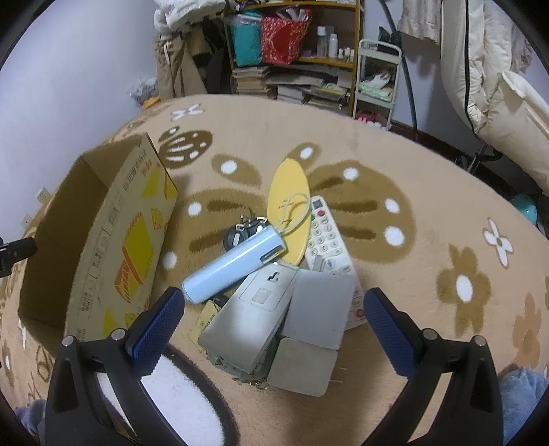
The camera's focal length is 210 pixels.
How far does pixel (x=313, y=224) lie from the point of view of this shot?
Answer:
Approximately 22.3 centimeters
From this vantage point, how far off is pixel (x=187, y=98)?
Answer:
Approximately 52.8 centimeters
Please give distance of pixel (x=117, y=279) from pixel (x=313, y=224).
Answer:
Approximately 20.6 centimeters
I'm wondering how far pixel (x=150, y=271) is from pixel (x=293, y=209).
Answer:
Approximately 17.9 centimeters
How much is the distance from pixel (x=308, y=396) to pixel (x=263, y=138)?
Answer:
Approximately 36.6 centimeters
